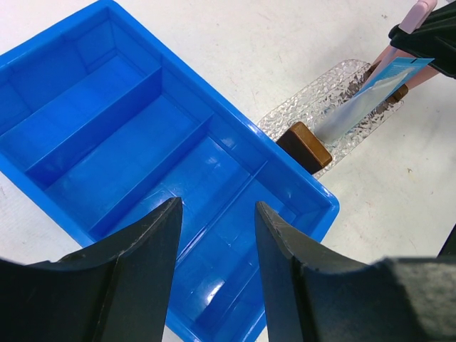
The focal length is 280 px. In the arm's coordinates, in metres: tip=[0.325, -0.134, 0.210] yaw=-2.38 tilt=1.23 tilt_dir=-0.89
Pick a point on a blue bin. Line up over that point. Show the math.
Blue bin: pixel (112, 130)
Going straight down, the gripper lands at: (186, 241)
Gap right in the image ≈ -0.099 m
Gap up in the image ≈ 0.127 m
Image right, in the arm's axes = (cos(yaw), sin(yaw)) = (cos(-2.38), sin(-2.38)) = (-0.724, -0.690)
Image up, in the arm's axes = (-sin(yaw), cos(yaw)) = (0.690, -0.724)
Move = gap right * image right + gap up * image up = -0.099 * (-0.724, -0.690) + 0.127 * (0.690, -0.724) = (0.159, -0.024) m
Goal = tip + move = (0.325, -0.134) + (0.159, -0.024) = (0.484, -0.158) m
Distance to move = sqrt(0.159^2 + (-0.024)^2) = 0.161 m
Lined up before moving (within 0.02 m)? 0.161 >= 0.02, so no
